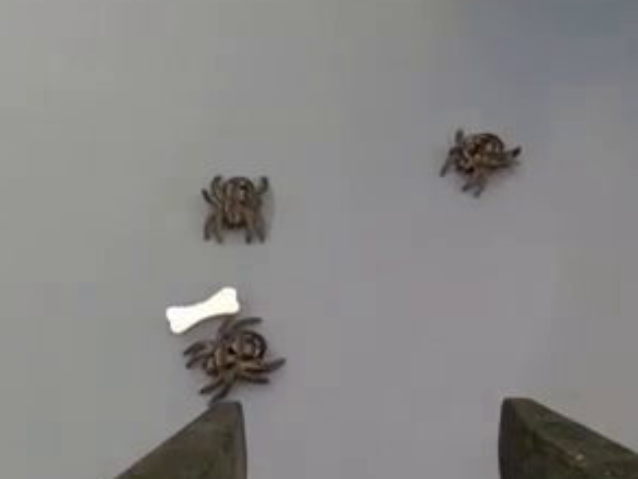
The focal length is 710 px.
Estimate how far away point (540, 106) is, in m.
0.282
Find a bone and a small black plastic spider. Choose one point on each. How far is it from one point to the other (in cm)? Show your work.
Bone: pixel (221, 305), depth: about 24.7 cm
Small black plastic spider: pixel (477, 158), depth: about 26.9 cm
Offset across the image: about 11.0 cm
Depth offset = 26.9 - 24.7 = 2.2 cm
Total distance = sqrt(offset across the image^2 + depth offset^2) = sqrt(11.0^2 + 2.2^2) = 11.2 cm
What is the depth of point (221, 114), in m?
0.288
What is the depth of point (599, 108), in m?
0.281
